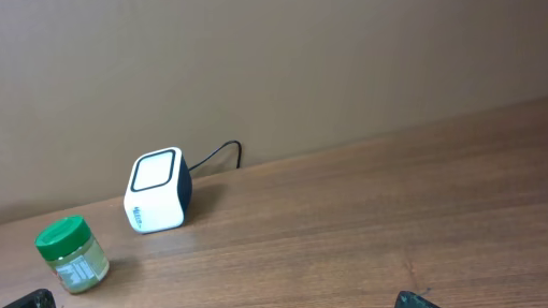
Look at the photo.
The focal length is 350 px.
Suppose the green-lidded jar at <69, 248> gets nudged to the left in the picture; would it end up more centred?
no
If this camera image were flipped horizontally once, which side of the green-lidded jar at <69, 248> would the white barcode scanner at <159, 185> be on: left or right?
left
If a grasp were aimed at the exact centre of this view, on which side of the white barcode scanner at <159, 185> would the gripper close, left or right?
right
